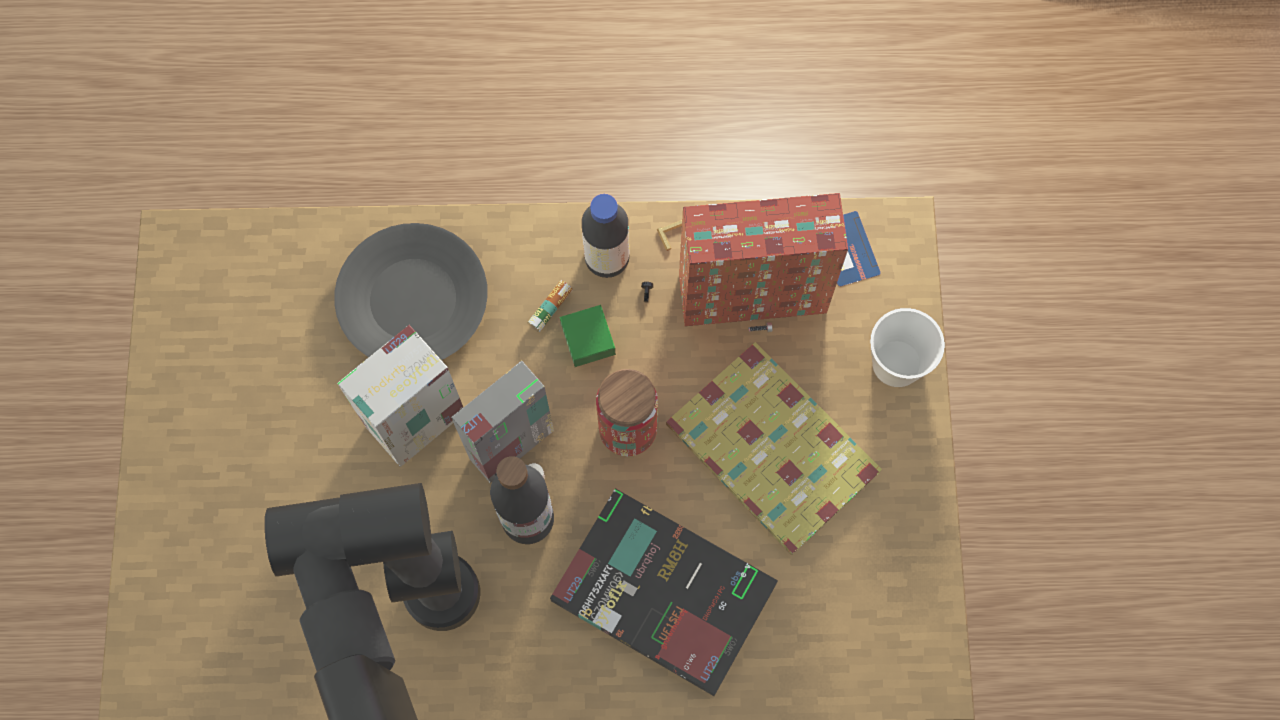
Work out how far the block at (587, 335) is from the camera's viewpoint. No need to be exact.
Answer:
183 cm
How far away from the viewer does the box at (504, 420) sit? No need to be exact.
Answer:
165 cm
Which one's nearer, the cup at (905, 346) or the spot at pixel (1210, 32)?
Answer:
The cup at (905, 346)
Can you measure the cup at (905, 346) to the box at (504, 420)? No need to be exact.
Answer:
50 cm
